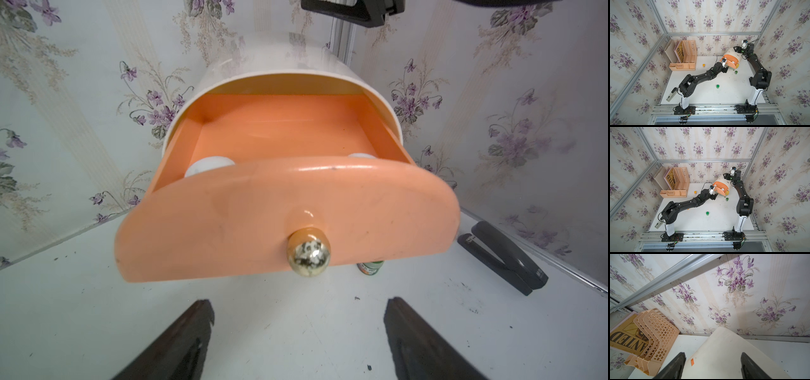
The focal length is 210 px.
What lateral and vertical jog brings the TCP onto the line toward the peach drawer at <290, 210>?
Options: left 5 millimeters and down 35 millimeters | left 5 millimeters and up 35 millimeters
left 5 millimeters and up 35 millimeters
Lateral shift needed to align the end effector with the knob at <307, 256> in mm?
right 4 millimeters
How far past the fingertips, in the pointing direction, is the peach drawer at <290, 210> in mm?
21 millimeters
